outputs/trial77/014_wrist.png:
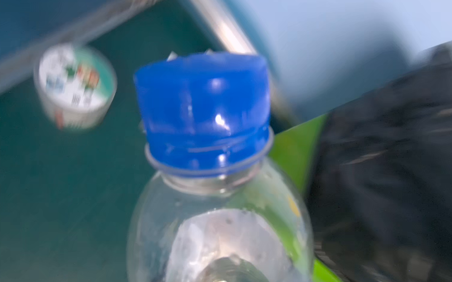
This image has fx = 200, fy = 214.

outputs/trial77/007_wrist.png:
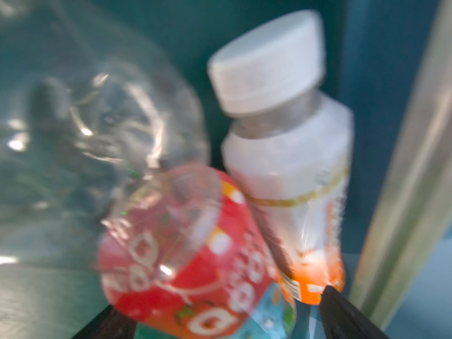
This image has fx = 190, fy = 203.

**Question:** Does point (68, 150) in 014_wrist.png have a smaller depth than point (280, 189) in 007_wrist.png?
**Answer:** No

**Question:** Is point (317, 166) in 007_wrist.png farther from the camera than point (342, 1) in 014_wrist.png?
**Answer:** No

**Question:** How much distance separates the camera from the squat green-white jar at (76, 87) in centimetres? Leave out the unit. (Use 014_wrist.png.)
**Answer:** 25.2

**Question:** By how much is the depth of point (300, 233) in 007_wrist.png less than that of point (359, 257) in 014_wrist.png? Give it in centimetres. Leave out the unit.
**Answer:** 11.3

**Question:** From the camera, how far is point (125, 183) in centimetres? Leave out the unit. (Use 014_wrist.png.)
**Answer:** 34.0

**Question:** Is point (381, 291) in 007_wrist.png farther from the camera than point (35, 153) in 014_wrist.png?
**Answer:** No

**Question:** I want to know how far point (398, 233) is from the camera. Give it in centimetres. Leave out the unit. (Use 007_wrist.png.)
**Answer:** 10.8

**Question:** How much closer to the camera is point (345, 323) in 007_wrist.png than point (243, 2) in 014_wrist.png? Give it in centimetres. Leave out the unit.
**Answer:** 37.3

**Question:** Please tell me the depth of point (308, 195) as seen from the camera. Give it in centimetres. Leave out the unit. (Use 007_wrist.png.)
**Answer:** 7.7

